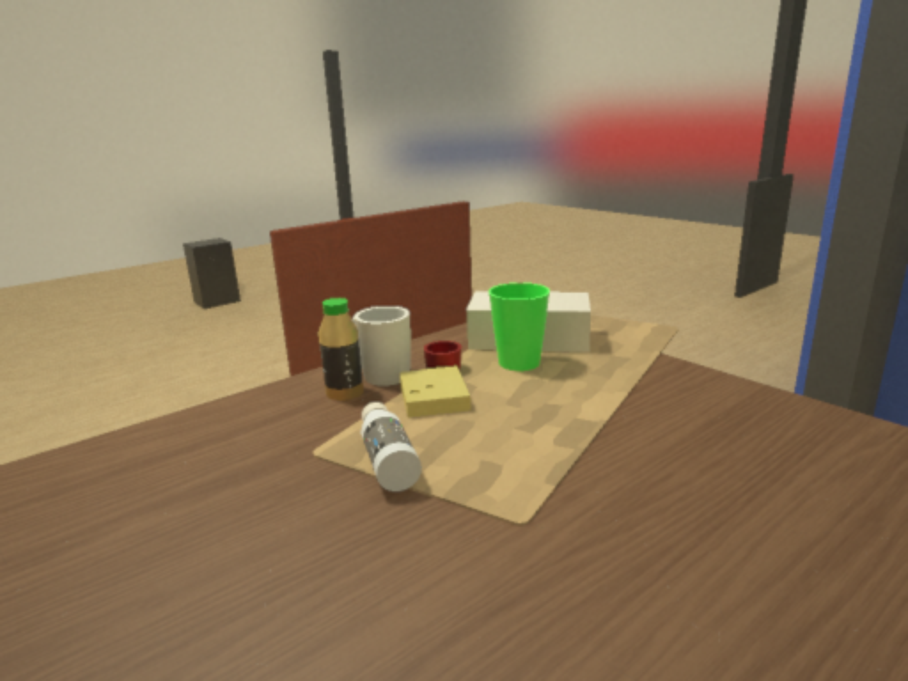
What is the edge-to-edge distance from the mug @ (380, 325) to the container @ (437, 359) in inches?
about 0.7 in
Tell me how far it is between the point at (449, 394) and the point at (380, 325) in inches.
about 5.2 in
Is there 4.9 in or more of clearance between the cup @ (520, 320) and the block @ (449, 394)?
no
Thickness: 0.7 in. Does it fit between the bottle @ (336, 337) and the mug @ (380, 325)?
no
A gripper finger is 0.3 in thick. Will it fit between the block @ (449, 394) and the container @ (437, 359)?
yes
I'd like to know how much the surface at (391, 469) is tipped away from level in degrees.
about 89°
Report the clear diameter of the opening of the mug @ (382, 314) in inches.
about 2.4 in
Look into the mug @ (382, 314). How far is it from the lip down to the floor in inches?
about 3.4 in
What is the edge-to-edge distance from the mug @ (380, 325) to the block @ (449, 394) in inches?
about 0.5 in
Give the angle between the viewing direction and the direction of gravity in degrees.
about 69°
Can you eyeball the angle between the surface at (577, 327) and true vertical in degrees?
about 0°
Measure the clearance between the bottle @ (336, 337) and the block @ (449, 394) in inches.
about 1.9 in
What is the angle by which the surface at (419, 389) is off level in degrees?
about 0°
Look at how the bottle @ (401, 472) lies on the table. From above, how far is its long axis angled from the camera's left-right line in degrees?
about 72°
